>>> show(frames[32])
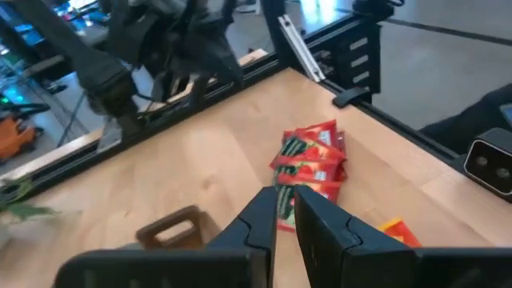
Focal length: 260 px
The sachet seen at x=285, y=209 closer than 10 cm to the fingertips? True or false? False
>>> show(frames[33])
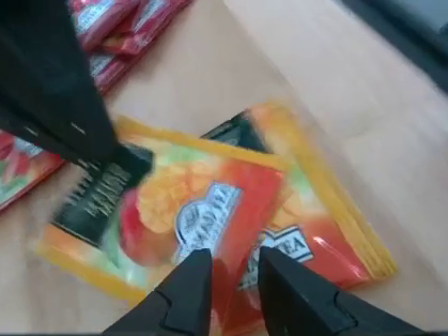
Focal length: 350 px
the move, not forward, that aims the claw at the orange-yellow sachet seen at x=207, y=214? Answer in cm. 0.7 left / 0.9 up
